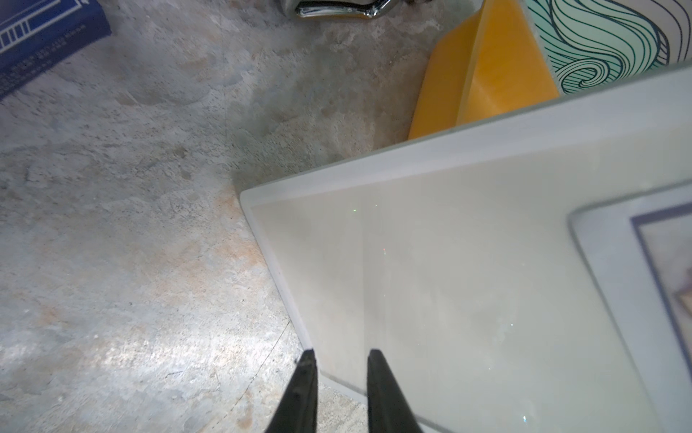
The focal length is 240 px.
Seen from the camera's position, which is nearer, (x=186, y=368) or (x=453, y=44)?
(x=186, y=368)

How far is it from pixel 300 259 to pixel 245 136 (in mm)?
91

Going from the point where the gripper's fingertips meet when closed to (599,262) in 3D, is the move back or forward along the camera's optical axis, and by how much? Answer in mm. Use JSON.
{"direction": "back", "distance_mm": 22}

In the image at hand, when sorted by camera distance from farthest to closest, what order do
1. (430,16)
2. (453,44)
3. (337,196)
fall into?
(430,16) → (453,44) → (337,196)

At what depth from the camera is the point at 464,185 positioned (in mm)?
86

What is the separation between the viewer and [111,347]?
5.47 inches

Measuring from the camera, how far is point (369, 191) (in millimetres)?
110

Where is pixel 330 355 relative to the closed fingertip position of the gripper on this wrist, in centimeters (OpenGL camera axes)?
(-0.9, -4.7, -9.4)

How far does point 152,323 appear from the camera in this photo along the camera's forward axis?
0.489 ft

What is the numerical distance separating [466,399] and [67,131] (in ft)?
0.808

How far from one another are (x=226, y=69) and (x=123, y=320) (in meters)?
0.160

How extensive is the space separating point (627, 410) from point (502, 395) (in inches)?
1.66

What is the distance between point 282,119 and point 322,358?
0.180 metres

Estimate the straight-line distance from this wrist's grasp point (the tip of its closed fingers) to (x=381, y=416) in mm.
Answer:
30

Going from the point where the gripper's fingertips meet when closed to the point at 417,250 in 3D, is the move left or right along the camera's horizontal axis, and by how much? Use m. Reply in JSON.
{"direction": "right", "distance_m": 0.034}

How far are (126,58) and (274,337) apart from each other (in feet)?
0.635

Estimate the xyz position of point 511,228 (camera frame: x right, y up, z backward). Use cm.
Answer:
(5.9, -0.2, -8.3)

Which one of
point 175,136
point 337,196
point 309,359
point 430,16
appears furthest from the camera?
point 430,16

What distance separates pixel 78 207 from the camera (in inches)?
5.05

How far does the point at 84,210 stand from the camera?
0.425 feet

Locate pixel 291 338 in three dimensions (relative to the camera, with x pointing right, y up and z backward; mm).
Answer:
(-41, -92, -203)

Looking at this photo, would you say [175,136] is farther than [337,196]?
Yes

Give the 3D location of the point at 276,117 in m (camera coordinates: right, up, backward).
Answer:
(-0.049, 0.074, -0.184)

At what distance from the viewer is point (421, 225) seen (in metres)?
0.102

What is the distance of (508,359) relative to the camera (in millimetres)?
106

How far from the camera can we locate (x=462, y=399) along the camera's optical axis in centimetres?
13.1

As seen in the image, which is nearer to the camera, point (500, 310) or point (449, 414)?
point (500, 310)
